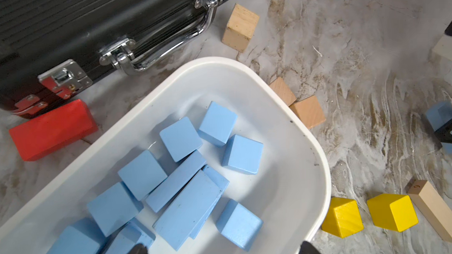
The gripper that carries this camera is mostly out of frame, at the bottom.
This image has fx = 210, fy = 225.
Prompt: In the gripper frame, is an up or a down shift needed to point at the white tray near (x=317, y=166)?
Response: It's down.

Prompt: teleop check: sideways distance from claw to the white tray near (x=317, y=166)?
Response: It's 8.2 centimetres right.

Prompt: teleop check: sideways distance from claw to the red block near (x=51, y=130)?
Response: It's 15.0 centimetres left.

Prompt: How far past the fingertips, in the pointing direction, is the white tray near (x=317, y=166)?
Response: Still 9.0 centimetres.

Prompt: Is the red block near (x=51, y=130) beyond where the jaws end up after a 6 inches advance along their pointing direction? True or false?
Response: false

